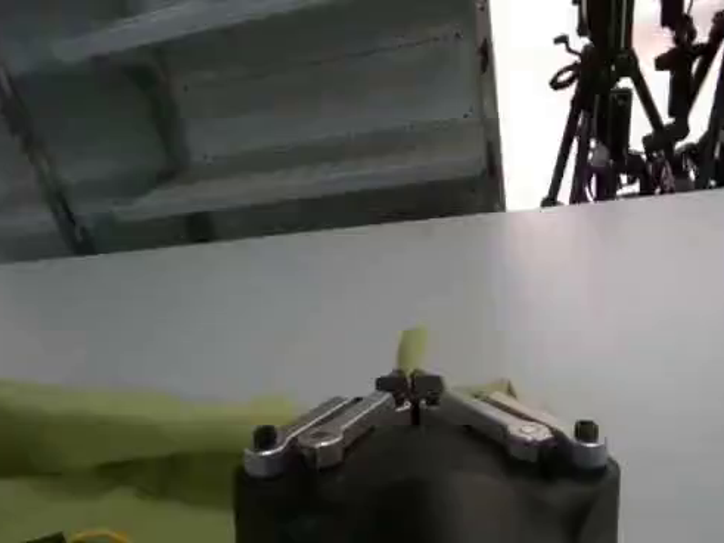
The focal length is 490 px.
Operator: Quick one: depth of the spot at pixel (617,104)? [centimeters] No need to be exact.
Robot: Roughly 87 cm from the viewpoint.
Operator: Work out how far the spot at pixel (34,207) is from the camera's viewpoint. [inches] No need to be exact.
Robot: 57 in.
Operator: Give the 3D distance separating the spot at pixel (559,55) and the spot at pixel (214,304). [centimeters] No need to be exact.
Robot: Best guess: 112 cm.
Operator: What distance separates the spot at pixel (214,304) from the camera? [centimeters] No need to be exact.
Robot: Approximately 47 cm.
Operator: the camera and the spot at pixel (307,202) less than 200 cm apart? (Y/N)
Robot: Y
